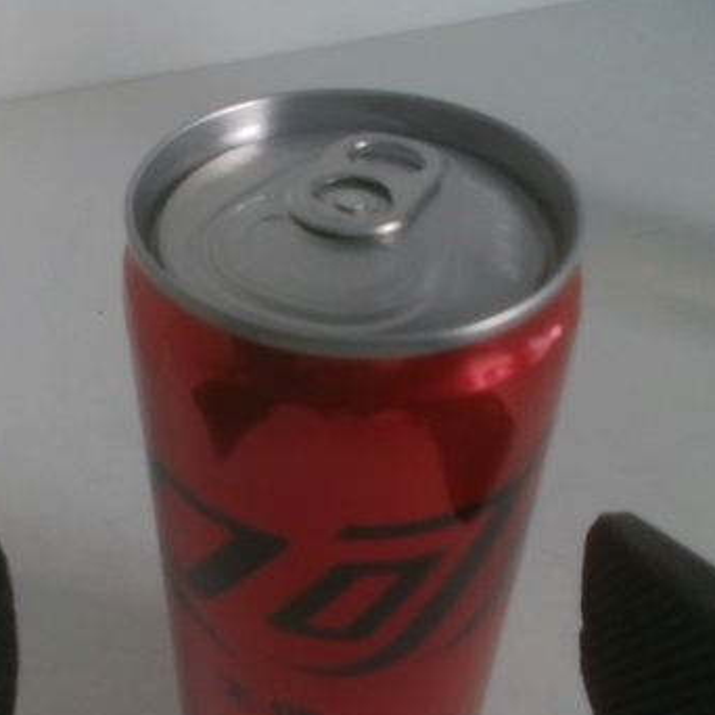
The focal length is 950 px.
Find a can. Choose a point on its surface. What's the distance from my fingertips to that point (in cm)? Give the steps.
Where the fingertips would meet: pixel (306, 599), depth ≈ 11.9 cm
Can: pixel (352, 396), depth ≈ 9.7 cm
Ahead = object depth − fingertip depth = 9.7 − 11.9 = -2.2 cm
Right of the fingertips ≈ 0.4 cm
Down from the fingertips ≈ -2.7 cm
Straight-line distance = √(ahead² + right² + down²) = √((-2.2)² + 0.4² + (-2.7)²) = 3.5 cm
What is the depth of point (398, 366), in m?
0.10
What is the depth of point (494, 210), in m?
0.13
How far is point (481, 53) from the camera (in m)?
0.52
